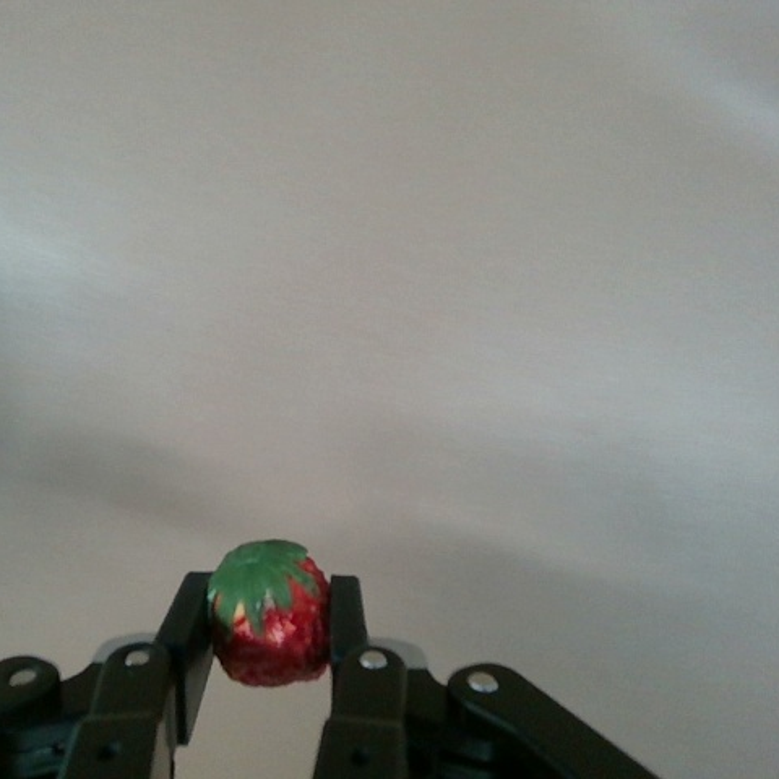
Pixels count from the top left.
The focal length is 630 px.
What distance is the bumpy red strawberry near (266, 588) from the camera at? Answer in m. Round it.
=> Maybe 0.14 m.
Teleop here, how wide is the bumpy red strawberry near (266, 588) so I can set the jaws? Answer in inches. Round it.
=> About 1 in, judging by the image.
